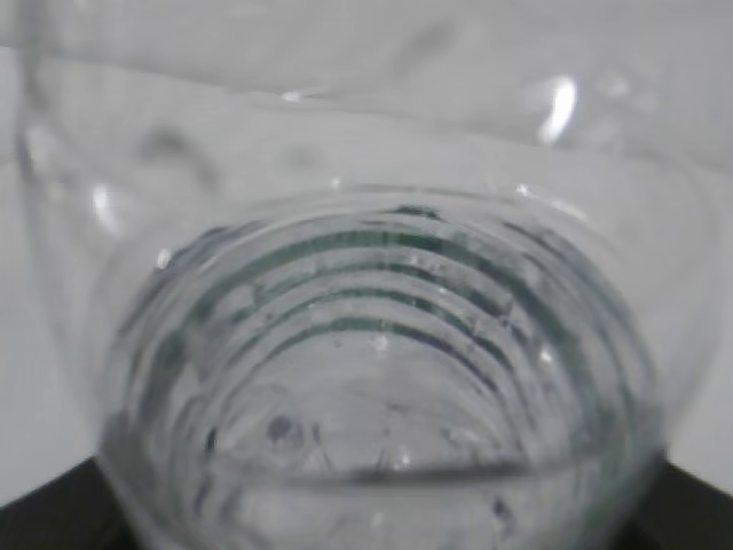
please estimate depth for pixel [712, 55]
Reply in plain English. I'd estimate 36.7 cm.
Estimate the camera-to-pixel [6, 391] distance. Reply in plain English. Roughly 24.7 cm from the viewpoint.
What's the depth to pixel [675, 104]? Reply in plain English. I'd estimate 38.6 cm.
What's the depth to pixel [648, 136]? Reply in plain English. About 39.3 cm from the camera.
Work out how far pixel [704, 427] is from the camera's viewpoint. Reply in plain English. I'd estimate 22.9 cm.
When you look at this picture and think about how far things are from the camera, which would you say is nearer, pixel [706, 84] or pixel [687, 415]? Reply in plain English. Pixel [687, 415] sits closer.
